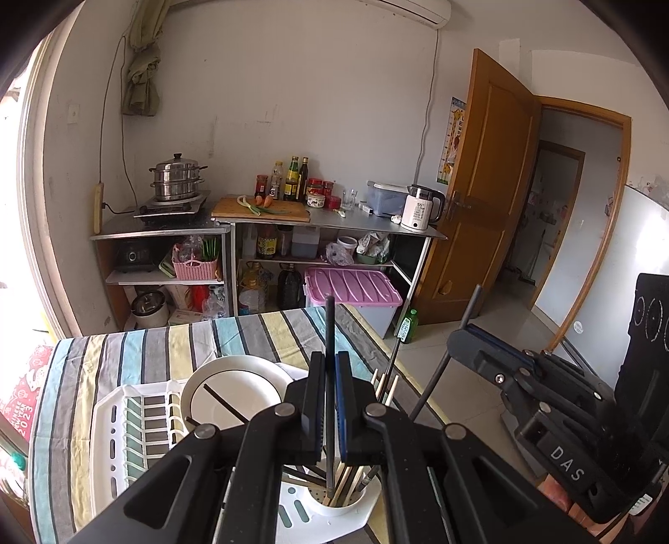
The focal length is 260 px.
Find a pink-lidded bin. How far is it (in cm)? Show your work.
Location: (370, 291)
Opposite edges: (305, 271), (395, 310)
Size in the image = √((395 - 305)² + (310 - 271)²) = 98 px
Actual size ≈ 58.1 cm
Distance = focal length × actual size / size in the image = 260 × 58.1 / 98 = 154.1 cm
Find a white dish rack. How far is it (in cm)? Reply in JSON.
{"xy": [138, 424], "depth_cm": 26.5}
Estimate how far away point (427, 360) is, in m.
1.513
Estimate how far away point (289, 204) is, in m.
1.274
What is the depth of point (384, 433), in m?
0.070
